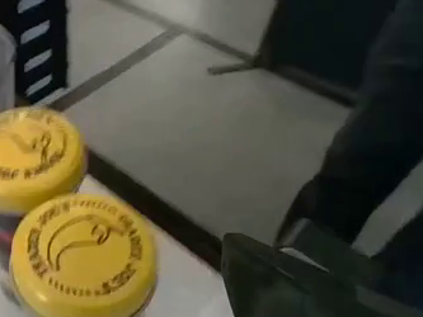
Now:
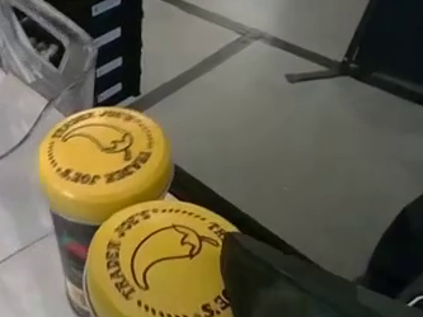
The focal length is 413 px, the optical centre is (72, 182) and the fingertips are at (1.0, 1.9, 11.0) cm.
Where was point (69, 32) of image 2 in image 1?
out of view
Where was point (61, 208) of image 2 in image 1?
out of view
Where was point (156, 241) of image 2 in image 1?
[71, 229]
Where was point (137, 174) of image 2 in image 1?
[54, 170]
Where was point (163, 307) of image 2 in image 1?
[70, 284]
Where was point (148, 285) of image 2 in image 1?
[59, 266]
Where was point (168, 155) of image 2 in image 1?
[80, 153]
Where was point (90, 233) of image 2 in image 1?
[15, 224]
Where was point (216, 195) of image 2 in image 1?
[137, 185]
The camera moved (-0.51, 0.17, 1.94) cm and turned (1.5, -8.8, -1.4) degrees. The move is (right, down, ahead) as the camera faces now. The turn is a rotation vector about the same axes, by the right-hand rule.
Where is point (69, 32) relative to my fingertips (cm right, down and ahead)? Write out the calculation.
In image 1: out of view, so can't triangulate
Estimated depth: about 25.2 cm
Right of the camera = (x - centre x) * depth / focal length = (69 - 72) * 25.2 / 413 = -0.2 cm
Down from the camera = (y - centre y) * depth / focal length = (32 - 182) * 25.2 / 413 = -9.2 cm
Offset = (right, down, depth) - fingertips = (-0.2, -9.2, 25.2) - (1.0, 1.9, 11.0) = (-1.2, -11.1, 14.2) cm
Between the fingers? no
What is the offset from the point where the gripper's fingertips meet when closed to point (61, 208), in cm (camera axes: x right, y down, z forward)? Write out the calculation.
In image 1: out of view, so can't triangulate
Estimated depth: about 15.2 cm
Right of the camera = (x - centre x) * depth / focal length = (61 - 72) * 15.2 / 413 = -0.4 cm
Down from the camera = (y - centre y) * depth / focal length = (208 - 182) * 15.2 / 413 = 1.0 cm
Offset = (right, down, depth) - fingertips = (-0.4, 1.0, 15.2) - (1.0, 1.9, 11.0) = (-1.4, -0.9, 4.2) cm
Between the fingers? no
